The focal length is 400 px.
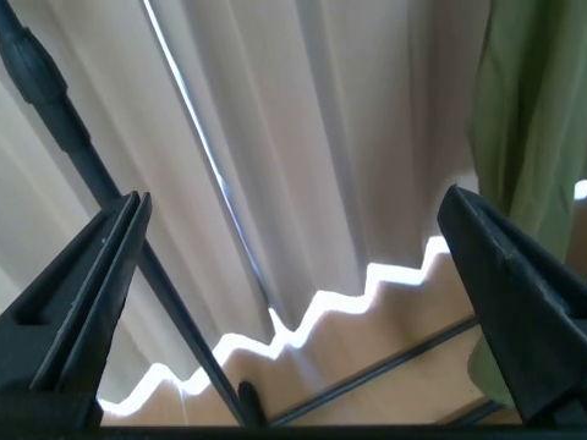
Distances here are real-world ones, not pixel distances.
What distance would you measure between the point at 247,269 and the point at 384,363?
37.8 cm

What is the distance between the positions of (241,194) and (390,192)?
0.30 meters

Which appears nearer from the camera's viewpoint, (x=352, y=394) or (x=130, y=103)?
(x=130, y=103)

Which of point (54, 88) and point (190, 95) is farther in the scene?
point (190, 95)

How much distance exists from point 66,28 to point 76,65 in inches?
1.68

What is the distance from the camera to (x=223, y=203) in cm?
66.1

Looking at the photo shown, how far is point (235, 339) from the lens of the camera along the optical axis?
0.87 meters

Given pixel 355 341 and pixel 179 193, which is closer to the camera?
pixel 179 193

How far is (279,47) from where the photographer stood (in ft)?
1.82

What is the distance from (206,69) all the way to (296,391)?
2.228 ft

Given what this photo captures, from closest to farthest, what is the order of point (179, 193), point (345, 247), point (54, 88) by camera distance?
point (54, 88) < point (179, 193) < point (345, 247)

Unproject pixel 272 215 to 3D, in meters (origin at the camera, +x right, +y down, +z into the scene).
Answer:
(-0.039, -0.008, 0.716)

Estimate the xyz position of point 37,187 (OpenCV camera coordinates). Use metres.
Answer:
(-0.358, -0.045, 0.527)

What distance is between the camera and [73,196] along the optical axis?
56.0 cm

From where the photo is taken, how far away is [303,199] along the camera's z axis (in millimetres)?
720

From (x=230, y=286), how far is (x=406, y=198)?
394 millimetres

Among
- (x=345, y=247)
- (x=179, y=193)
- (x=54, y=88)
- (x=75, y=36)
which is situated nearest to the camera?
(x=54, y=88)

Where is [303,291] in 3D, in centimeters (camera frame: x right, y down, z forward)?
(2.2, 15.6, 86.9)

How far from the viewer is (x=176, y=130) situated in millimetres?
564

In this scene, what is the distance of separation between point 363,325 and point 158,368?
0.47 m

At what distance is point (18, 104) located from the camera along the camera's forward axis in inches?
18.52

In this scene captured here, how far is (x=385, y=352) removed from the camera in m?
0.89

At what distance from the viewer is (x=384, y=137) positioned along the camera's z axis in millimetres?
713
